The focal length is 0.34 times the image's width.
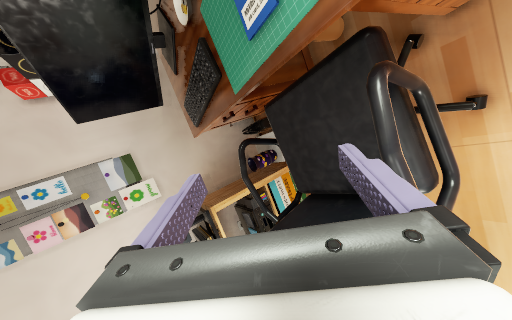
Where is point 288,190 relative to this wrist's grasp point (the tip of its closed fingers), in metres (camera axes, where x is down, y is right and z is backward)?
(0.234, 0.249, -1.329)

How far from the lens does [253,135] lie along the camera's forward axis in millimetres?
1828

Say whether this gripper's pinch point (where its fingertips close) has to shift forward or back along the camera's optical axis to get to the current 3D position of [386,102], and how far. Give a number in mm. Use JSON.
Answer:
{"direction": "forward", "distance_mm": 141}

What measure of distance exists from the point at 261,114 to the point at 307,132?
1143mm

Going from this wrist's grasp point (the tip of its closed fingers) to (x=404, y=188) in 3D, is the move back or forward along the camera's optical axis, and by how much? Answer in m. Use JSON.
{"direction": "back", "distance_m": 0.069}

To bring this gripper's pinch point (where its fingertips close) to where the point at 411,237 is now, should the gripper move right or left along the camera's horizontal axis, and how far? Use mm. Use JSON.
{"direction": "right", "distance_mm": 32}

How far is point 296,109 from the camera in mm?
666

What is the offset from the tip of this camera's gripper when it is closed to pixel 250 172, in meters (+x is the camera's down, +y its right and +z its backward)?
(0.110, -0.062, -1.625)

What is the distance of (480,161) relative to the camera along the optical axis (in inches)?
28.93

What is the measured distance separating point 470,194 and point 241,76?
106.3 centimetres

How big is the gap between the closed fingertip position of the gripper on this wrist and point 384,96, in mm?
263

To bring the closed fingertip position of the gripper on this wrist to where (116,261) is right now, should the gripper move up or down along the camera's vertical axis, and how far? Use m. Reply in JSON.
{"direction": "down", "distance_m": 0.029}

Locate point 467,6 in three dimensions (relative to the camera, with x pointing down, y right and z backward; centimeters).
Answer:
(-51.5, 71.0, -62.6)

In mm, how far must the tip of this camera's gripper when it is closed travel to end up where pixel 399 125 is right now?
445

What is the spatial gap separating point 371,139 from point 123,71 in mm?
991

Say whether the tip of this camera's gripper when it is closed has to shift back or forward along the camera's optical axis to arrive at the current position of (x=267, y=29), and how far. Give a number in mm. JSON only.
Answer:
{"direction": "forward", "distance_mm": 217}

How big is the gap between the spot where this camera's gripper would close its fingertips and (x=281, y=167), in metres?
1.36

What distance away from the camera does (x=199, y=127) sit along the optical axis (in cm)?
94.2

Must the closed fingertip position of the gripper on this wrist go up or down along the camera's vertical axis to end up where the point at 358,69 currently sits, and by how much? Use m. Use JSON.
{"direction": "up", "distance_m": 0.232}

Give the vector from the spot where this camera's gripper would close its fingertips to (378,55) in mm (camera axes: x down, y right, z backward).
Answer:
(-247, 271, -274)
